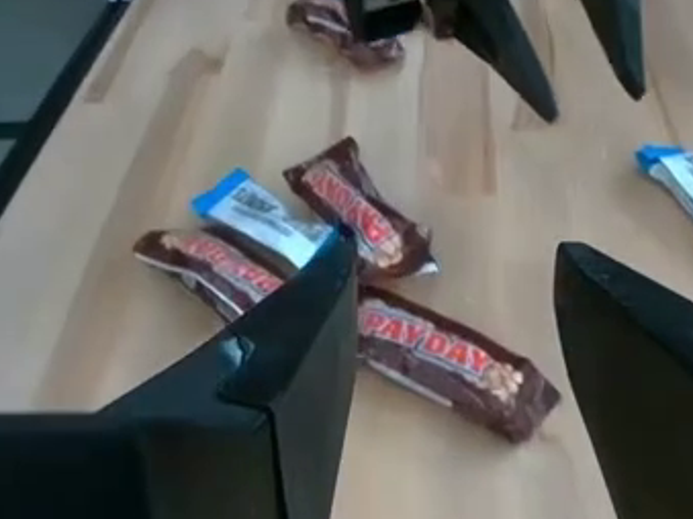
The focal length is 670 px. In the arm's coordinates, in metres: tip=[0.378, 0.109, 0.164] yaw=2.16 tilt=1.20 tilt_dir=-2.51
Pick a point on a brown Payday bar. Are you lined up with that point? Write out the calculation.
Brown Payday bar: at (420, 346)
Spot straight below the gripper: below the image
Gap right in the image ≈ -0.023 m
Gap up in the image ≈ 0.083 m
Image right, in the arm's axes = (cos(yaw), sin(yaw)) = (cos(2.16), sin(2.16)) = (-0.556, 0.831)
Image up, in the arm's axes = (-sin(yaw), cos(yaw)) = (-0.831, -0.556)
Move = gap right × image right + gap up × image up = -0.023 × (-0.556, 0.831) + 0.083 × (-0.831, -0.556) = (-0.056, -0.065) m
Target = tip + move = (0.378, 0.109) + (-0.056, -0.065) = (0.322, 0.044) m
Distance to move = √((-0.056)² + (-0.065)²) = 0.086 m
Lined up (within 0.02 m)? 0.086 ≥ 0.02, so no
